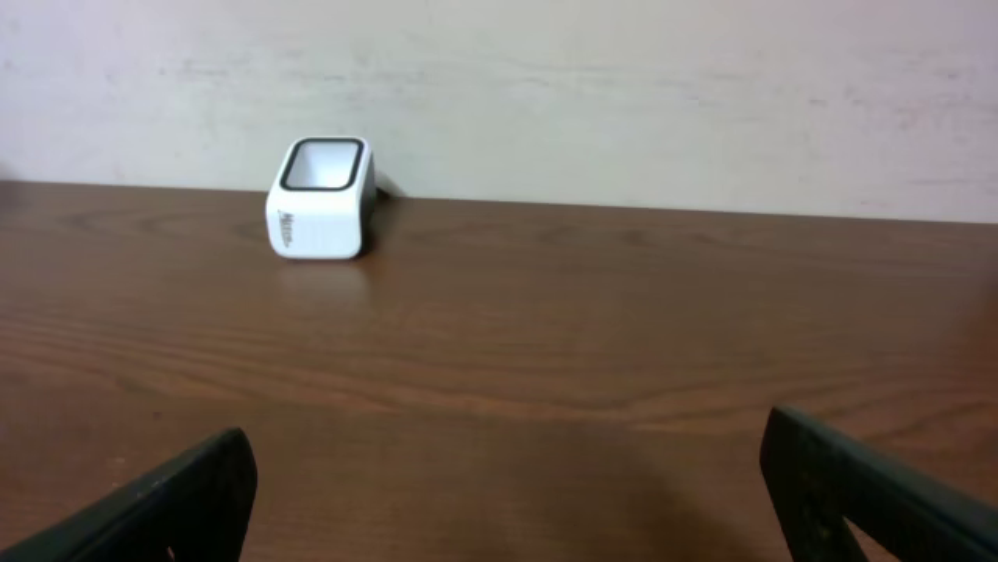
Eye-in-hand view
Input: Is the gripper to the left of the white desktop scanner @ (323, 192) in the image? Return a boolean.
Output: false
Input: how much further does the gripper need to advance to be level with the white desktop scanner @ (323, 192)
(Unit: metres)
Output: around 0.385 m
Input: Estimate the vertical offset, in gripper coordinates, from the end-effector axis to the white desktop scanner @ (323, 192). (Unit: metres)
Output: down by 0.050 m
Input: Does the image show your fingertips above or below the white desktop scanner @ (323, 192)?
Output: below
